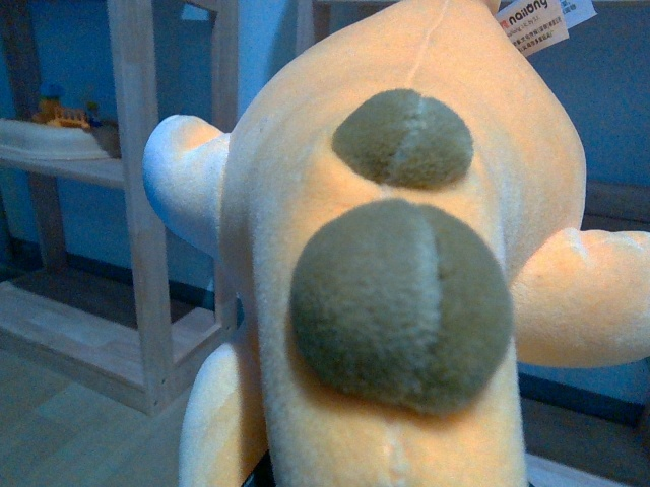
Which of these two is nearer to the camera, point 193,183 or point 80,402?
point 193,183

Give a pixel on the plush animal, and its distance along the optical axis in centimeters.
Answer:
[406, 305], 5.4 centimeters

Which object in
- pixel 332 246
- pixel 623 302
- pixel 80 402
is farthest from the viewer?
pixel 80 402

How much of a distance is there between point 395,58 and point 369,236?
0.07 metres

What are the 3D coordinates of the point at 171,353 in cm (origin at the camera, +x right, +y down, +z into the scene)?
(-33.1, 22.6, 86.4)

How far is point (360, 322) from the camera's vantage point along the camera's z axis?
0.05 meters

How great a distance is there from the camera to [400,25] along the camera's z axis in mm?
122

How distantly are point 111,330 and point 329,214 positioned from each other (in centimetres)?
111.2

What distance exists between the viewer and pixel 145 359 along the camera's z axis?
0.83 metres

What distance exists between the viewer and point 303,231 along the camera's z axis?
67mm

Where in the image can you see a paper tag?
[533, 28]

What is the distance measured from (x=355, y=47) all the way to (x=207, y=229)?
69 millimetres

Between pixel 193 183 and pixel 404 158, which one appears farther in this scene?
pixel 193 183

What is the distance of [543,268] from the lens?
0.11 meters

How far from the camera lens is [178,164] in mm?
130

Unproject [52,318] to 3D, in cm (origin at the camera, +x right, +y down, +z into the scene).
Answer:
(-70.8, 18.1, 103.9)

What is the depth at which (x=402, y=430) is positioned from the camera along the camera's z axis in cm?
5.7

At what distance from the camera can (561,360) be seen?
0.363ft
